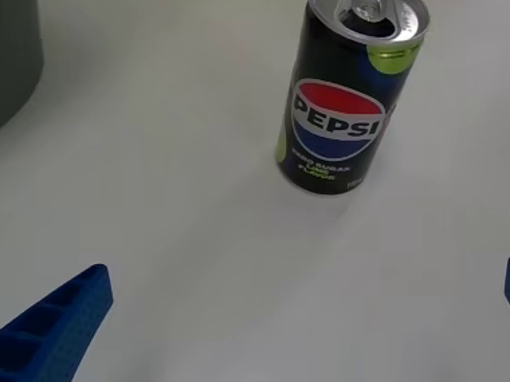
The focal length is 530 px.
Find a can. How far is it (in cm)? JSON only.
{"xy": [350, 82], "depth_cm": 21.9}
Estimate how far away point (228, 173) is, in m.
0.278
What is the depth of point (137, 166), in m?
0.270
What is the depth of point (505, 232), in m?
0.285
